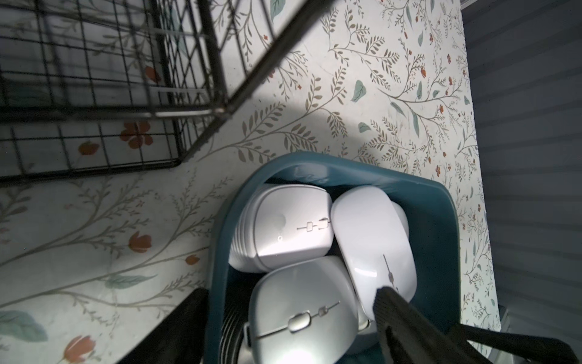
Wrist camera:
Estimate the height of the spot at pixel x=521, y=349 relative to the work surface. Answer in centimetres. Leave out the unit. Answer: 10.7
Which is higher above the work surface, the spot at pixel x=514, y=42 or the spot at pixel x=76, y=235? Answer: spot at pixel x=514, y=42
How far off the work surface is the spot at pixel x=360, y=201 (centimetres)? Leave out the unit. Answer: 5.1
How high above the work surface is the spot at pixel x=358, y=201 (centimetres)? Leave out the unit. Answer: 5.1
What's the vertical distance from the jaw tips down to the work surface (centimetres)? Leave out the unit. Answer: 6.7
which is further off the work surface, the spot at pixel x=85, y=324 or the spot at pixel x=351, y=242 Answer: spot at pixel x=351, y=242
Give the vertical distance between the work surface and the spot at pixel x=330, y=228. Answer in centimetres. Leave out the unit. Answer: 4.5
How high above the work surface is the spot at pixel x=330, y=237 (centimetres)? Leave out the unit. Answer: 4.5
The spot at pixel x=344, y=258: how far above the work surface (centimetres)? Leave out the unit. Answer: 5.0
